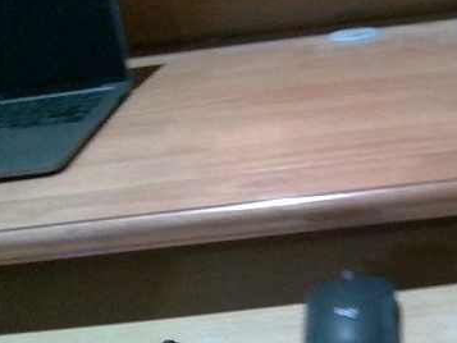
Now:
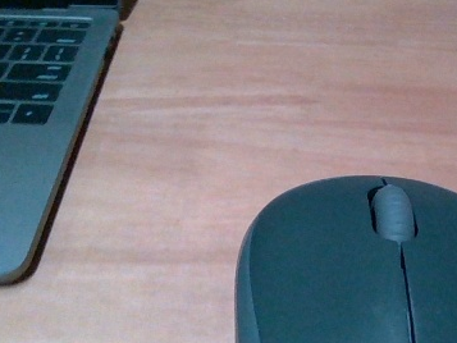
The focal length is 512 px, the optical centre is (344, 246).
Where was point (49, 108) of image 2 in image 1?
[82, 117]
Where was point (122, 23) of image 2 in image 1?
[132, 91]
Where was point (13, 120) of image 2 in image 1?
[60, 122]
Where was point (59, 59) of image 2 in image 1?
[93, 103]
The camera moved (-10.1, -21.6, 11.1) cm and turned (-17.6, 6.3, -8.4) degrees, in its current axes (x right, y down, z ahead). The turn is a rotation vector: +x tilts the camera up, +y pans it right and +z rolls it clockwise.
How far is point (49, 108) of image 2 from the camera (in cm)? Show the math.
Same point in image 1: (82, 117)
Lens distortion: small
Corrected for the turn = (82, 117) rotated by (17.6, -6.3, 8.4) degrees = (-4, -142)
Parallax in y = -142 - 108 = -250 px
Pixels from centre = -142 - 246 = -388 px
Depth = (focal length · move down - pixels from centre · move ahead) / parallax = (512 · (-21.6) - (-388) · 11.1) / (-250) = (-11059.2 - (-4306.8)) / (-250) = -6752.4 / (-250) = 27.0 cm
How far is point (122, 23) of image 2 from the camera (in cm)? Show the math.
Same point in image 1: (132, 91)
Lens distortion: small
Corrected for the turn = (132, 91) rotated by (17.6, -6.3, 8.4) degrees = (62, -165)
Parallax in y = -165 - 23 = -188 px
Pixels from centre = -165 - 246 = -411 px
Depth = (focal length · move down - pixels from centre · move ahead) / parallax = (512 · (-21.6) - (-411) · 11.1) / (-188) = (-11059.2 - (-4562.1)) / (-188) = -6497.1 / (-188) = 34.6 cm
